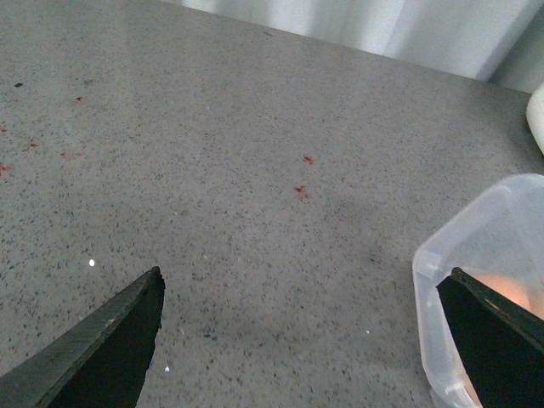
1. What is the depth value of the spot at (470, 209)? Tell me briefly.
Somewhere near 20.7 centimetres.
2. Is the spot at (13, 138) in excess of 10 centimetres from the lens? Answer yes or no.
Yes.
3. Guess how far the spot at (185, 126) is from the lens. Tell me briefly.
Roughly 35.2 centimetres.
4. Which has the larger depth value, the spot at (206, 209) or the spot at (246, 148)? Tell me briefly.
I think the spot at (246, 148).
5. Ranking the spot at (272, 159) and the spot at (388, 272) by distance from the camera, which comes out farther? Tell me briefly.
My answer is the spot at (272, 159).
